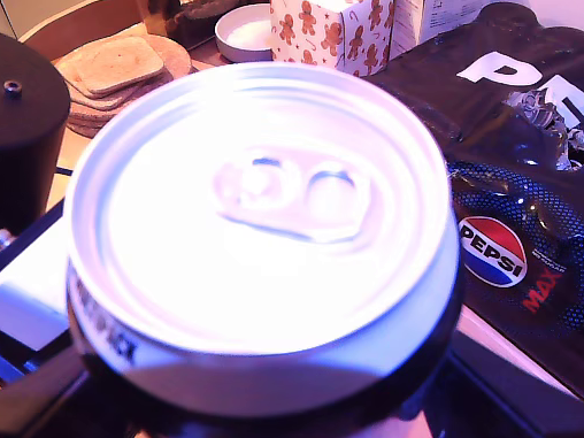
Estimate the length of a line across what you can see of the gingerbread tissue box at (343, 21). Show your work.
True size ≈ 14.4 cm
Endpoints: (271, 13), (391, 27)
Size in pixels = √((391 − 271)² + (27 − 13)²) = 121 px
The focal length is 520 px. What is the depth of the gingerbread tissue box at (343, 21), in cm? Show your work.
Depth = focal length × true size / size in pixels = 520 × 14.4 / 121 = 61.9 cm
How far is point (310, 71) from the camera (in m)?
0.102
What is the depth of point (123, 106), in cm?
62.2
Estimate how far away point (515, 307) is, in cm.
39.6
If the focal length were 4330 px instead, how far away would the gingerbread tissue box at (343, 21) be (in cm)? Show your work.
Depth = focal length × true size / size in pixels = 4330 × 14.4 / 121 = 515.3 cm
